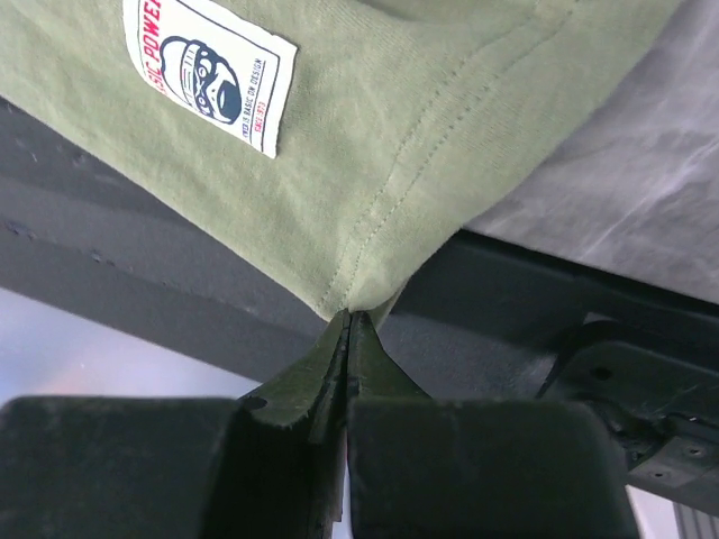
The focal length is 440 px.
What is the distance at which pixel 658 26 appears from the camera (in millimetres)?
85

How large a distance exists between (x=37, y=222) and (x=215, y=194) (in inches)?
4.14

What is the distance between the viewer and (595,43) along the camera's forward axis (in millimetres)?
90

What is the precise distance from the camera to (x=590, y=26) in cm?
8.9

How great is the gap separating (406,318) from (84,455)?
0.134 meters

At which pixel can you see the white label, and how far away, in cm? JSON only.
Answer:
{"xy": [215, 73], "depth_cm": 12.0}

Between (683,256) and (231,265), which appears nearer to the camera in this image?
(683,256)

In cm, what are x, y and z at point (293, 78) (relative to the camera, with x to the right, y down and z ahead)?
(-2.0, -5.0, 11.7)

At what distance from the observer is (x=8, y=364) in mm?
326

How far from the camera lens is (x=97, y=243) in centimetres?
19.0

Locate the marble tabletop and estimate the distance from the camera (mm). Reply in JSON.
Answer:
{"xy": [629, 191], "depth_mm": 109}

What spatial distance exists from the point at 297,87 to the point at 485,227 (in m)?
0.066

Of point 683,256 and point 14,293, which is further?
point 14,293

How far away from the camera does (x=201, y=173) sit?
149 mm

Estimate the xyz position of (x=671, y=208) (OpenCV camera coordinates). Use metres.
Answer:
(0.075, -0.015, 0.108)

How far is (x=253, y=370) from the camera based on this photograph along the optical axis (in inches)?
8.46

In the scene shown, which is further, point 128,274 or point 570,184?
point 128,274

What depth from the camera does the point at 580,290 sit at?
0.426 feet
